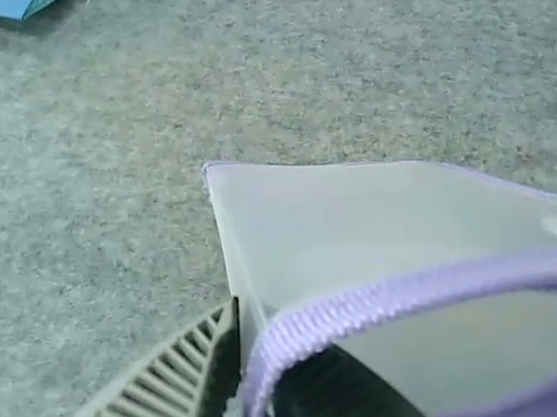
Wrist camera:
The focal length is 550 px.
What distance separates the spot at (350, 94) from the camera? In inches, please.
14.2 inches

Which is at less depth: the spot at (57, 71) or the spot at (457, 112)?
The spot at (457, 112)

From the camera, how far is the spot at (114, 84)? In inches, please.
15.1 inches

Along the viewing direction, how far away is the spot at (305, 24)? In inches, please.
16.1 inches

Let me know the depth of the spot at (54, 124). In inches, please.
14.3 inches

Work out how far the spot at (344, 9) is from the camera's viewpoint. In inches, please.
16.4 inches

